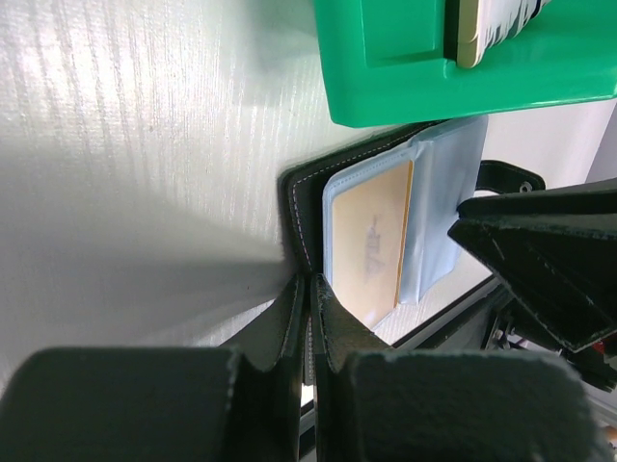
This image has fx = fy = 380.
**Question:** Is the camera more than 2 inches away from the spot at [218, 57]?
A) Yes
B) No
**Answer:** A

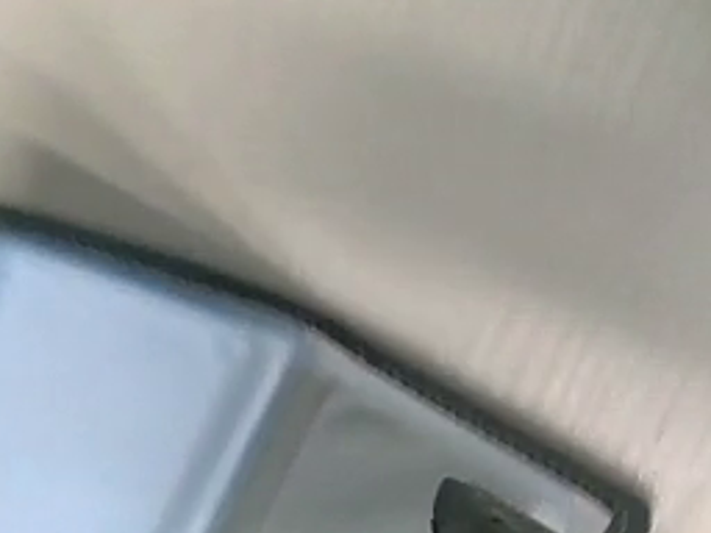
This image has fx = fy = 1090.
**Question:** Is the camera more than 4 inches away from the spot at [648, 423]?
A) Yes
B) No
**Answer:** A

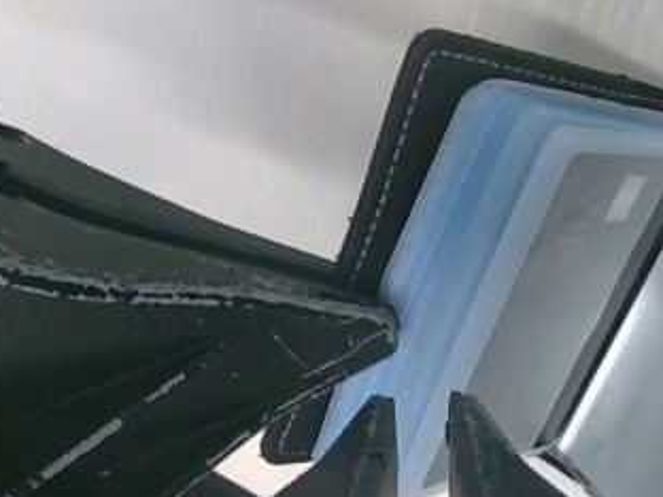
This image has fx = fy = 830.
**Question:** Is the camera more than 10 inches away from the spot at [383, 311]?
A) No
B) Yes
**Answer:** A

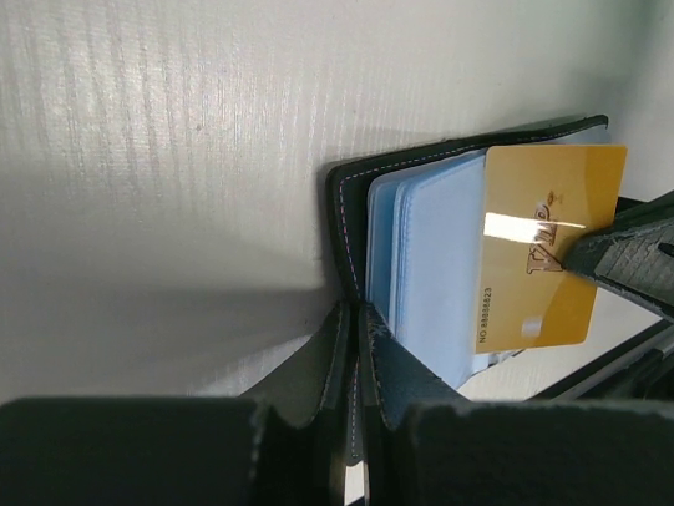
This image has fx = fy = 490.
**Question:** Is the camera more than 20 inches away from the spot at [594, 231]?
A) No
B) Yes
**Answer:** A

